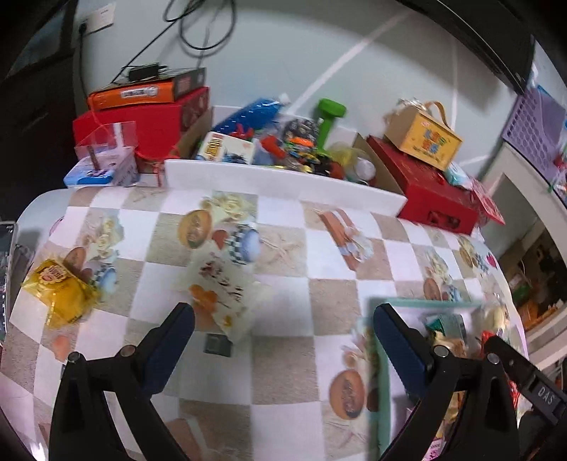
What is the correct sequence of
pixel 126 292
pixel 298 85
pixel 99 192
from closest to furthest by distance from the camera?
1. pixel 126 292
2. pixel 99 192
3. pixel 298 85

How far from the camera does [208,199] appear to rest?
0.891 feet

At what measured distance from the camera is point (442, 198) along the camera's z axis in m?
0.411

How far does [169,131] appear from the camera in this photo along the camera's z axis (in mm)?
338

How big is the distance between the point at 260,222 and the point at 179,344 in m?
0.199

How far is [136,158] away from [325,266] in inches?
17.02

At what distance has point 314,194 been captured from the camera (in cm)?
32.8

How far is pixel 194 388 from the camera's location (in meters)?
0.145

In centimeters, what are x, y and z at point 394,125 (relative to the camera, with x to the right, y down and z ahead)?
(31.3, -33.3, 48.7)

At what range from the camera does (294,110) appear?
0.507 metres

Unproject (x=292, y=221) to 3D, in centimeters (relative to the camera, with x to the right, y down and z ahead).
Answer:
(1.3, -2.9, 28.1)

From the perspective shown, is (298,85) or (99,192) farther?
(298,85)

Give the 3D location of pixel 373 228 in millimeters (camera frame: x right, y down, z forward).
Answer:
(138, -23, 311)

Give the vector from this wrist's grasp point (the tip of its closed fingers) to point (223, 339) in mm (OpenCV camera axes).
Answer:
(-54, 53, 52)

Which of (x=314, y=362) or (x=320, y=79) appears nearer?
(x=314, y=362)

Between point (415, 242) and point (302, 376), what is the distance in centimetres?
28.1

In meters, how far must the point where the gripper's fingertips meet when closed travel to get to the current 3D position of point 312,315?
0.099

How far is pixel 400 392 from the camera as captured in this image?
16.7cm

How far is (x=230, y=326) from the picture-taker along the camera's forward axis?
0.592 ft

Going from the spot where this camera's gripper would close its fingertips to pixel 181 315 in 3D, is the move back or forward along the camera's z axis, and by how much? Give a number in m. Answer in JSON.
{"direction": "back", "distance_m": 0.042}

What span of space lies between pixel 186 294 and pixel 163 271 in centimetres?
3.8

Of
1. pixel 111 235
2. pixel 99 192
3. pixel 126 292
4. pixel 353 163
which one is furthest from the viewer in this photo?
pixel 353 163

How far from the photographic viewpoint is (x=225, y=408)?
5.55 inches

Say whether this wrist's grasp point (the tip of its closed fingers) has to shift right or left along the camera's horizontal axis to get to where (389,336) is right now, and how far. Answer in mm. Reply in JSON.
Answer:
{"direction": "right", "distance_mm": 50}

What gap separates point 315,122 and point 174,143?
0.351m

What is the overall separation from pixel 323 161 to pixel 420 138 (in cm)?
29.1

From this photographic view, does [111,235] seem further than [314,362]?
Yes
